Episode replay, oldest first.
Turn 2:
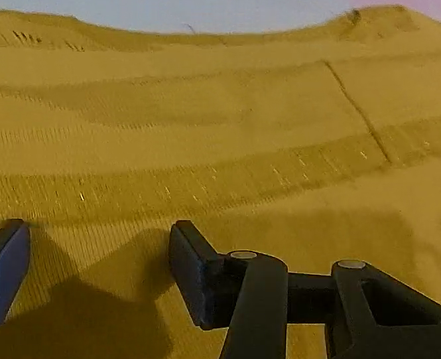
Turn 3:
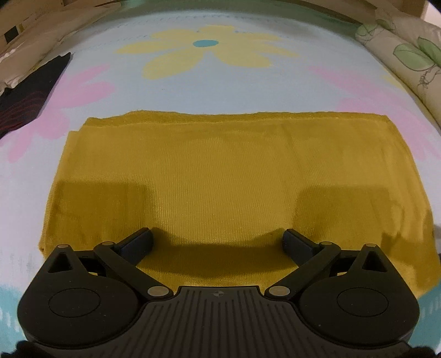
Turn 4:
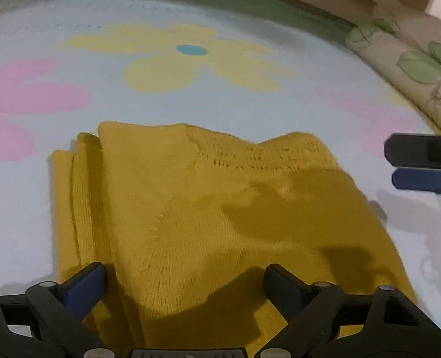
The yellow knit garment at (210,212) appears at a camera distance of 6.7 inches.
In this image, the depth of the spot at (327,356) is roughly 2.3 inches.
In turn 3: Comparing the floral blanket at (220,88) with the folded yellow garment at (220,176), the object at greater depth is the floral blanket.
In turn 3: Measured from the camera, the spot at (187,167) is 6.8 inches away.
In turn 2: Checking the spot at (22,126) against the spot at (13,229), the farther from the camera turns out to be the spot at (22,126).
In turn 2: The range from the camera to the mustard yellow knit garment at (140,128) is 7.4 inches.
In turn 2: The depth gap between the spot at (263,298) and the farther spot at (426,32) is 9.1 inches.
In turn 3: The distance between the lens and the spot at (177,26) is 14.5 inches.
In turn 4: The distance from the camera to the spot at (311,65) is 19.8 inches.
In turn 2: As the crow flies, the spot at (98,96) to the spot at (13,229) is 3.3 inches.
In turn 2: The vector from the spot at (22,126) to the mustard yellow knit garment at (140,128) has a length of 1.8 inches.
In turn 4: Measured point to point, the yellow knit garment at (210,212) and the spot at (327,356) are 4.6 inches apart.
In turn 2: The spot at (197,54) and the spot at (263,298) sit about 6.4 inches from each other.
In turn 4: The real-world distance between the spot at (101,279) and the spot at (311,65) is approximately 20.1 inches.
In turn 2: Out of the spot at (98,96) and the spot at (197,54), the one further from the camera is the spot at (197,54).
